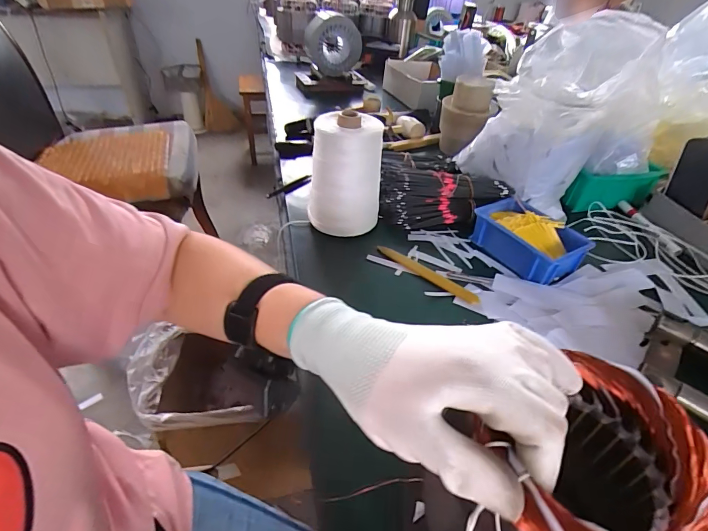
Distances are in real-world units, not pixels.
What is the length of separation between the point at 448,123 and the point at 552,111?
0.288 metres

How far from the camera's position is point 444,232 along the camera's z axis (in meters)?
0.630

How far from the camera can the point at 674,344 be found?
429mm

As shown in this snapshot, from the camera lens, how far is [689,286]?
1.884ft

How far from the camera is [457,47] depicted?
849mm

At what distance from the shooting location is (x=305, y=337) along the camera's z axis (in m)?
0.248

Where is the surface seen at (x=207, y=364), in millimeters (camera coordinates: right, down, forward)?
(-397, 266, 1023)

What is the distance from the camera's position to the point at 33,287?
0.221m

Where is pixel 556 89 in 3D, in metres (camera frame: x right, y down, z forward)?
(0.344, -0.300, 0.646)

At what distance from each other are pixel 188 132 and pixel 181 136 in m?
0.043

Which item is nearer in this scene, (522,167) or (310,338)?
(310,338)

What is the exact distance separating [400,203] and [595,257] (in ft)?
1.051

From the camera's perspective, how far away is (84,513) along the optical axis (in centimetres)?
22.9

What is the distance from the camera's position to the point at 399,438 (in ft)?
0.641

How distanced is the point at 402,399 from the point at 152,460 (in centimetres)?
42.0

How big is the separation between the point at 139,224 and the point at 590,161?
0.683 metres

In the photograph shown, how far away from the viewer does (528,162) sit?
0.601 meters

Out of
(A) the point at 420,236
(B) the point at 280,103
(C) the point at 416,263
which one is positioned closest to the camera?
(C) the point at 416,263

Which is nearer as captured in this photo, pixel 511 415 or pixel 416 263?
pixel 511 415

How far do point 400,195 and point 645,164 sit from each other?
0.427 meters

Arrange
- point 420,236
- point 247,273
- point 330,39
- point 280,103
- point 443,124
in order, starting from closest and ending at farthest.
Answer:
point 247,273
point 420,236
point 443,124
point 330,39
point 280,103

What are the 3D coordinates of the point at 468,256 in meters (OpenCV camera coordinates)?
(0.177, -0.013, 0.587)
